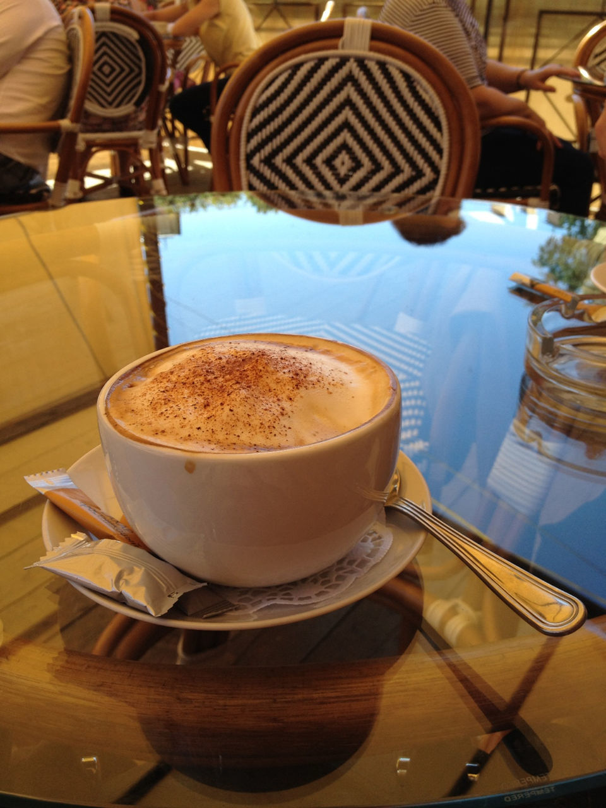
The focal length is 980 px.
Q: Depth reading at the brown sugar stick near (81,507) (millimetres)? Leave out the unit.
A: 396
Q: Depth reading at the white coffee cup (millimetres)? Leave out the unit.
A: 340
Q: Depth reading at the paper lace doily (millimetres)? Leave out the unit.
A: 375
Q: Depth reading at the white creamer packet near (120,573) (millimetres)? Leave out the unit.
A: 354
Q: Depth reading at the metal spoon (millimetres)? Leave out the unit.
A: 364
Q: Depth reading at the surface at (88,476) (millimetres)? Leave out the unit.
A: 432
